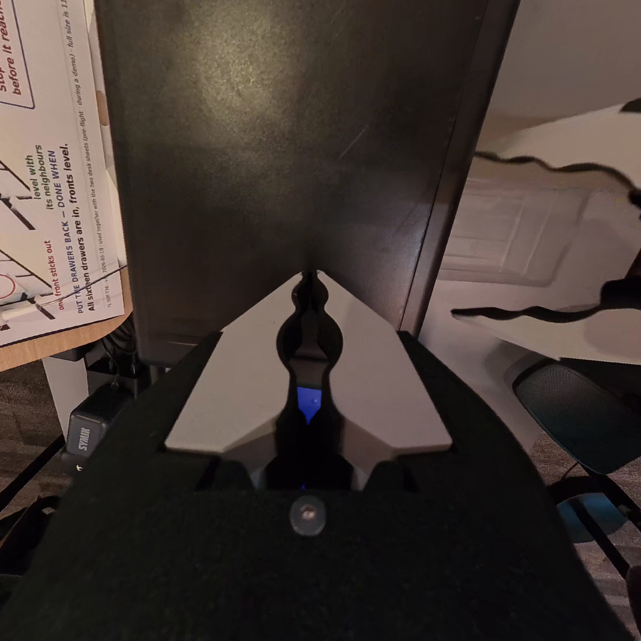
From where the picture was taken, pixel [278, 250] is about 146 millimetres away.
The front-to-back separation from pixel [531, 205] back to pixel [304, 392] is 105 millimetres.
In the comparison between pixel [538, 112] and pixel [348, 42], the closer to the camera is pixel [348, 42].
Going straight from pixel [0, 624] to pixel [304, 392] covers 405 millimetres.
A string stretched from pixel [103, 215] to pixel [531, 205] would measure 418 millimetres.
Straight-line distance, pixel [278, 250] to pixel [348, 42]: 86 millimetres.
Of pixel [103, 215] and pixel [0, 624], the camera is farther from pixel [103, 215].
